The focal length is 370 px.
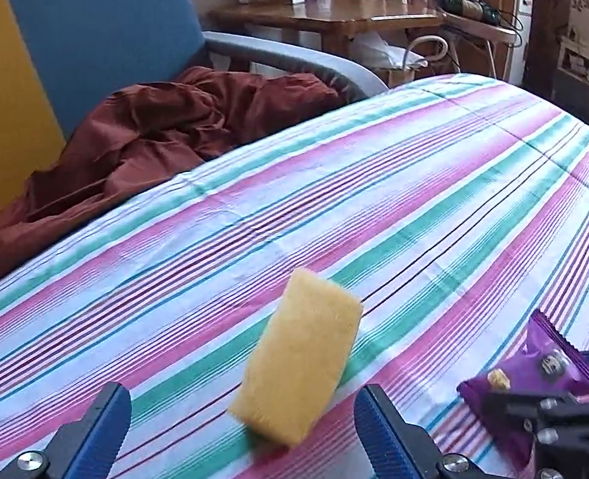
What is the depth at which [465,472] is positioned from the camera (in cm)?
6.5

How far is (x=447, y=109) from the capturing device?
1.301 feet

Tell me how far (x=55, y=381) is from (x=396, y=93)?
461 millimetres

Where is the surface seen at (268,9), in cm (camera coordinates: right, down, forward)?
(-4.6, -62.7, 84.9)

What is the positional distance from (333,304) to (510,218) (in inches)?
8.02

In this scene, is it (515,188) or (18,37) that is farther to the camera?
(18,37)

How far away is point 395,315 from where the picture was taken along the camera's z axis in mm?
199

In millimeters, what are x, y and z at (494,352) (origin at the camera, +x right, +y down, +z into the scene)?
(116, 59, 178)

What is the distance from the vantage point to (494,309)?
0.20 metres

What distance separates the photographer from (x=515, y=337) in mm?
184

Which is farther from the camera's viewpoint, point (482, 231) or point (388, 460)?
point (482, 231)

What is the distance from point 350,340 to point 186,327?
10.4 cm

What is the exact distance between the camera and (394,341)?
0.612ft

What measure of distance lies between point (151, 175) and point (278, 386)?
0.976ft

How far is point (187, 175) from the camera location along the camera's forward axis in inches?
12.07

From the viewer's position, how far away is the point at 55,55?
0.54 metres

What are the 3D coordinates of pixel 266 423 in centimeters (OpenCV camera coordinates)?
(-0.8, 6.0, 10.9)

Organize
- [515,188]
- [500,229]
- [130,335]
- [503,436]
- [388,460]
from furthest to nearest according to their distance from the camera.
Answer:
[515,188] > [500,229] > [130,335] > [503,436] > [388,460]

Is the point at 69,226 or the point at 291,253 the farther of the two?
the point at 69,226

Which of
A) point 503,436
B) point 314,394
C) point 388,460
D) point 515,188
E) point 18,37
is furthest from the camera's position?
point 18,37

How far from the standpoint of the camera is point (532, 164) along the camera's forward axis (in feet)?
1.04

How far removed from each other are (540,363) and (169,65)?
31.74 inches

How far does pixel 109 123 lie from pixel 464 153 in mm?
392
